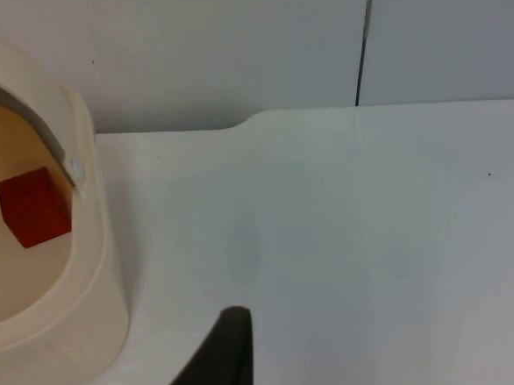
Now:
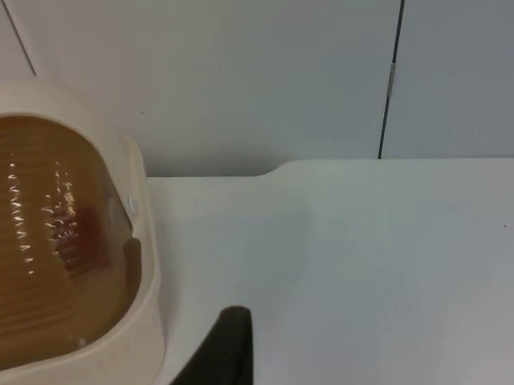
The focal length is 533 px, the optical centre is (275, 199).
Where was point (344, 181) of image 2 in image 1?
[318, 132]
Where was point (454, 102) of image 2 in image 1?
[435, 41]
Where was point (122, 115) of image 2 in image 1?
[71, 65]
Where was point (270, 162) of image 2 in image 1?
[239, 113]
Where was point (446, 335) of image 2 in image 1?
[425, 293]
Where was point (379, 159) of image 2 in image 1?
[356, 106]
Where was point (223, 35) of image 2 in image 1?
out of view
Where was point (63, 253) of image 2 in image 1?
out of view
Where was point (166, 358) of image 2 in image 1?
[130, 328]
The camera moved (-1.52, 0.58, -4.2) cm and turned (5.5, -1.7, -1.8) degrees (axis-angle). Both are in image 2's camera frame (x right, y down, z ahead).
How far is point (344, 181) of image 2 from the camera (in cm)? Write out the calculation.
Same point in image 1: (318, 132)
Lens distortion: small
With the camera's turn undone = (318, 132) rotated by (-5.5, 1.7, 1.8) degrees = (335, 185)
Parallax in x = 335 - 344 = -9 px, too small to triangulate
Estimated depth: about 65.9 cm
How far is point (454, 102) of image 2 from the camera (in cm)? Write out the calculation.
Same point in image 1: (435, 41)
Lens distortion: small
With the camera's turn undone = (435, 41) rotated by (-5.5, 1.7, 1.8) degrees = (453, 99)
Parallax in y = 99 - 102 = -3 px, too small to triangulate
Estimated depth: about 61.6 cm
